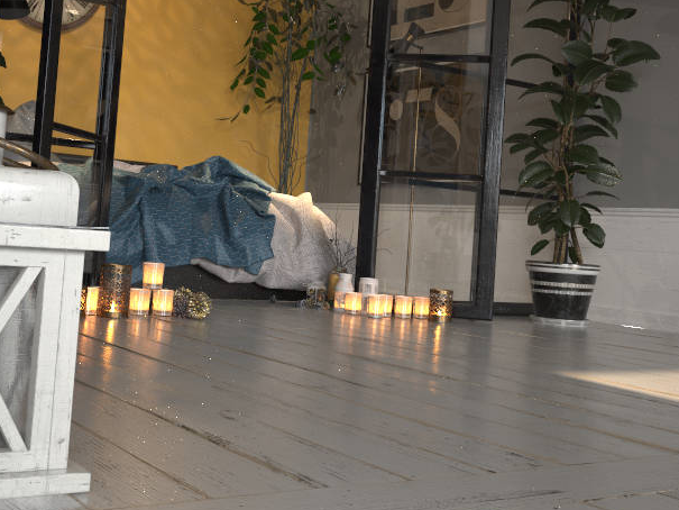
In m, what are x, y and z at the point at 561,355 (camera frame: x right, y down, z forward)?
(0.74, 0.33, 3.35)

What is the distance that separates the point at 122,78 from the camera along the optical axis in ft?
22.1

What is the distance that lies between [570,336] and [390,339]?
1051mm

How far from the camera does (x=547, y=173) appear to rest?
4613 mm

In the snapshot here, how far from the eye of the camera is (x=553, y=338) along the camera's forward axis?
4.00 meters

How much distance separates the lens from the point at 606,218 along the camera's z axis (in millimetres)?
5258

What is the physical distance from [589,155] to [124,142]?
3.51 metres

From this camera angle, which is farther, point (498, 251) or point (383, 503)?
point (498, 251)

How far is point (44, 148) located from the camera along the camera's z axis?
11.0ft

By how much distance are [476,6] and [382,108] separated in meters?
0.65

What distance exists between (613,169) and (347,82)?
9.93 ft

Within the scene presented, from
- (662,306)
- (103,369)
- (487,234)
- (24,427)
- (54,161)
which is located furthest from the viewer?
(662,306)

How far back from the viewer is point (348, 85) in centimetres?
725

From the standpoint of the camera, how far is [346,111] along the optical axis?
23.8ft

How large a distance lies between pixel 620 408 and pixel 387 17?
283 centimetres

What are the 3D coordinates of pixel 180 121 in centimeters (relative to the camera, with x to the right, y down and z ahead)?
(-114, -95, 701)

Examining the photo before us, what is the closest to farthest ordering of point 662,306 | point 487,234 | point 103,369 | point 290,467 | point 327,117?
point 290,467
point 103,369
point 487,234
point 662,306
point 327,117

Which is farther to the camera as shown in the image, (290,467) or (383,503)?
(290,467)

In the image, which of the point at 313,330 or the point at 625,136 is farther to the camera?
the point at 625,136

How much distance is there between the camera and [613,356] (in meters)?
3.45

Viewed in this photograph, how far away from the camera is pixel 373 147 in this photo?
4.66 metres

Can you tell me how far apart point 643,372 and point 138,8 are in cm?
485

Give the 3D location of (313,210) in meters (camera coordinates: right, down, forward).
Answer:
(-0.14, -0.23, 5.17)
